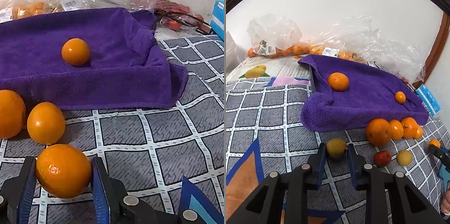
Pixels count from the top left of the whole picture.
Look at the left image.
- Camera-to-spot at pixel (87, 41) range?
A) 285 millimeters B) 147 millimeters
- A)
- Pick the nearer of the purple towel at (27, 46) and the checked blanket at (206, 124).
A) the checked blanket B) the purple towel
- A)
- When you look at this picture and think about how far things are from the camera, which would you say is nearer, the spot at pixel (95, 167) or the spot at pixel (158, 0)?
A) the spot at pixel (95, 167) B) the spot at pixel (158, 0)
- A)
